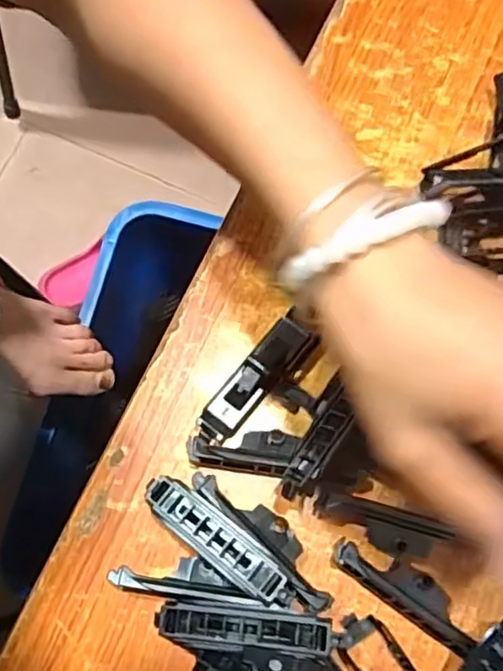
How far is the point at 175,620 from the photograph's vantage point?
265 mm

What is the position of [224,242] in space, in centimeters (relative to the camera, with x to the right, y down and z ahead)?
(-1.5, -4.5, 34.0)

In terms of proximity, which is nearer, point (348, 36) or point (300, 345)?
point (300, 345)

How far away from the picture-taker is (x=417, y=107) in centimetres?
36.7

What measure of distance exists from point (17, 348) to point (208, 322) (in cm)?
23.8

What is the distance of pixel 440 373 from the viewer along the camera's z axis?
7.33 inches

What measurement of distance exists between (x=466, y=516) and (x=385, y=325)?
6.6cm

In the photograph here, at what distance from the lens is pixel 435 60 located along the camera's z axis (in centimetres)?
37.5

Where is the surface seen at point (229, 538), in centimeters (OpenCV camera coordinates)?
(-1.0, 9.2, 27.1)

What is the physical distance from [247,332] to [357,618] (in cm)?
14.7

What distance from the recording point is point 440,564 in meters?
0.282

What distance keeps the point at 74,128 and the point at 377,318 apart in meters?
0.952

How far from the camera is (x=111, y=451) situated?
299 mm

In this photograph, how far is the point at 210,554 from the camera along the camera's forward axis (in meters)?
0.268

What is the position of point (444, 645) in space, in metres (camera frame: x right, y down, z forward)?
(0.088, 0.143, 0.274)

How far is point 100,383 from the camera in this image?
1.752ft

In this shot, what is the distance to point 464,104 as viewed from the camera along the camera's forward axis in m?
0.367

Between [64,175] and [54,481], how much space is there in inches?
23.79

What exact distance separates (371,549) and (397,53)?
0.268m
